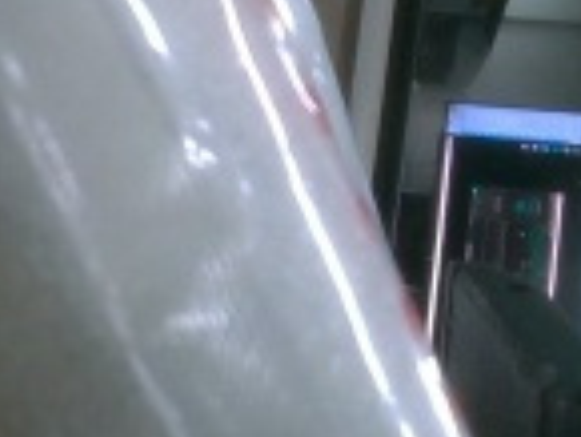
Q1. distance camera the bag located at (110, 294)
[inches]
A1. Around 2.2 inches.

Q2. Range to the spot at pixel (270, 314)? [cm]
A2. Its depth is about 5.9 centimetres.

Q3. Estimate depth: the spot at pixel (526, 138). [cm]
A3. It's about 350.0 centimetres away.

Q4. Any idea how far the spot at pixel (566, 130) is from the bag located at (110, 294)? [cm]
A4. Just about 367.9 centimetres.

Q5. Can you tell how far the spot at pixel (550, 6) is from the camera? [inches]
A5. It's roughly 148.5 inches from the lens.

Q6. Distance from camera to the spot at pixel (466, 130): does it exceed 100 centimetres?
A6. Yes.

